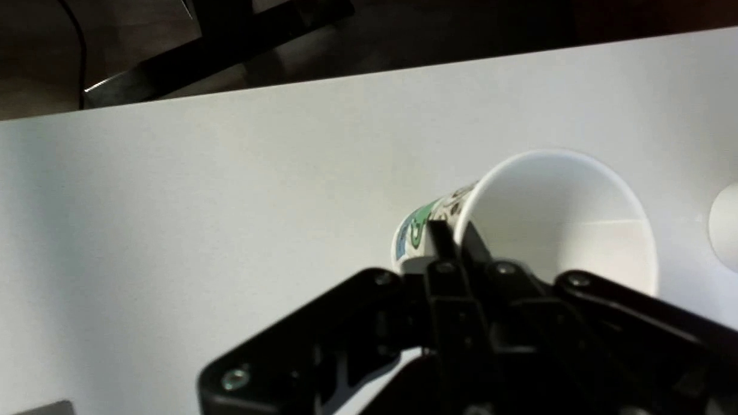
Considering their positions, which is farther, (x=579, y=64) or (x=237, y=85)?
(x=237, y=85)

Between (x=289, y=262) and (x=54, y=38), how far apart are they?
3.878 feet

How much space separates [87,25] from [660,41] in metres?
1.251

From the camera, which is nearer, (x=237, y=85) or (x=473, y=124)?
(x=473, y=124)

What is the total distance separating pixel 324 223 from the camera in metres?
0.274

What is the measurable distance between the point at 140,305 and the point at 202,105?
120 mm

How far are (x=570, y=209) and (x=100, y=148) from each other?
0.245 meters

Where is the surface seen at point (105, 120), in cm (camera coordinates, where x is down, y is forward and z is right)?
(-4.9, 24.5, -14.7)

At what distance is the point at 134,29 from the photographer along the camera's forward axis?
1.134m

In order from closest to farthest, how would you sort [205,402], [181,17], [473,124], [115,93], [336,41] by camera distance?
[205,402] → [473,124] → [115,93] → [181,17] → [336,41]

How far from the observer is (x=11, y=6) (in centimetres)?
106.3

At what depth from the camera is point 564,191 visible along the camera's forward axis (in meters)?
0.189

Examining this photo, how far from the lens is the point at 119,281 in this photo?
0.246m

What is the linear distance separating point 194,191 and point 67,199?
0.065 m

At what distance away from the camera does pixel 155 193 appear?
25.1 centimetres

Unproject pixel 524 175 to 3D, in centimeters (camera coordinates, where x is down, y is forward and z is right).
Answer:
(-1.4, 18.9, 6.6)

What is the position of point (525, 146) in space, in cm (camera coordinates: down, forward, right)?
(-4.3, 31.0, 11.0)

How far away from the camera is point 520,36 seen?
145.9 centimetres

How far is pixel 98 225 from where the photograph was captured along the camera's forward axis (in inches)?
9.60

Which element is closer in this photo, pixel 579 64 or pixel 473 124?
pixel 473 124

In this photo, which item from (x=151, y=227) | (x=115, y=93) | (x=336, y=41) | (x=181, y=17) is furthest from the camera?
(x=336, y=41)

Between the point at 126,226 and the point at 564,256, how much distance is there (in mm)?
231

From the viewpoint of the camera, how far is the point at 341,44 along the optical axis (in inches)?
51.44
